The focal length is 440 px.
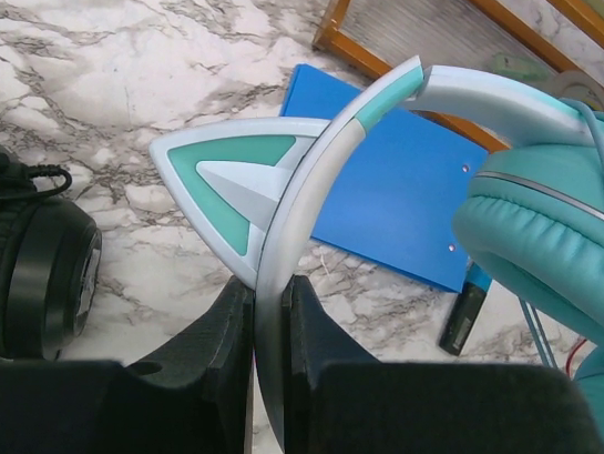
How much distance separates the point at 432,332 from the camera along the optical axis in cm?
43.9

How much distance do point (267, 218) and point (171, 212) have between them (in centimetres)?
24.6

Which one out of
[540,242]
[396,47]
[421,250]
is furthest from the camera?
[396,47]

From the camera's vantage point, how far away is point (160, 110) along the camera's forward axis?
0.361 meters

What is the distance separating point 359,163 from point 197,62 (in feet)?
0.571

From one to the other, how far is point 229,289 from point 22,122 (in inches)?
11.19

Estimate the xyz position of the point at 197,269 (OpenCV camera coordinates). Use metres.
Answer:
(-0.085, 0.035, 0.354)

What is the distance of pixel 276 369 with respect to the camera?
0.126 meters

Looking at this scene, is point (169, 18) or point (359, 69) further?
point (359, 69)

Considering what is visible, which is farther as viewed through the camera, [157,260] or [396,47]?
[396,47]

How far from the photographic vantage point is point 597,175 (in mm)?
118

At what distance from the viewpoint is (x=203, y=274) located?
1.165 feet

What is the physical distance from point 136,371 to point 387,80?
0.100 metres

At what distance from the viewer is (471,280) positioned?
45.4 cm

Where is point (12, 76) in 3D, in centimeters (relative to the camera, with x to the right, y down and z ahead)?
(-21.8, -11.3, 32.0)

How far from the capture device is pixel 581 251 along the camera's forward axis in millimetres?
115

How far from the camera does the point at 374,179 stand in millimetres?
423

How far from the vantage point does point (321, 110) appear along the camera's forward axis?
0.417 m

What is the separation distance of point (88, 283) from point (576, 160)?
26.1cm

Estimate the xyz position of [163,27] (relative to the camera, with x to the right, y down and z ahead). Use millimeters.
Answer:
(-120, -173, 373)

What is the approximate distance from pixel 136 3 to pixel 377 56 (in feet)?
0.788

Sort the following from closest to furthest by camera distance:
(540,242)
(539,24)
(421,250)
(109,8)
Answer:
(540,242), (109,8), (421,250), (539,24)
